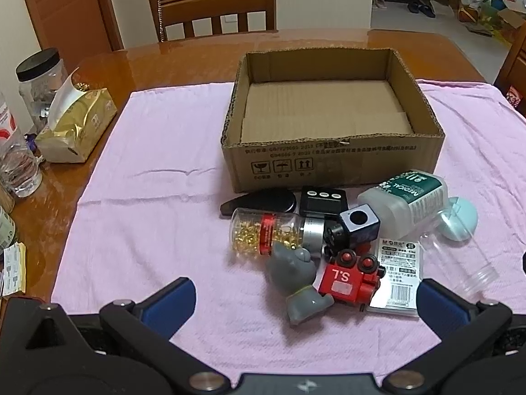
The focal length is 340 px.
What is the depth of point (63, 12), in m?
1.279
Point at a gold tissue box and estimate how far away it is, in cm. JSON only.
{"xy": [76, 127], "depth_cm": 42.5}
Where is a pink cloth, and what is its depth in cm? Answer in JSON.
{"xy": [151, 205], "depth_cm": 39.3}
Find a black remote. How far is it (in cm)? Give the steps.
Location: (261, 202)
Edges: (220, 205), (295, 199)
Apparent size = √((295 − 220)² + (205 − 199)²) = 75 px
Real size ≈ 8.8 cm
Distance from the camera = focal length × real size ÷ apparent size = 340 × 8.8 ÷ 75 = 39.9 cm
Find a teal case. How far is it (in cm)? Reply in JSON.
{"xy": [458, 220], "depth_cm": 35.4}
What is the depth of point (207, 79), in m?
0.585
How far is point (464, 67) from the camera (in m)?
0.639
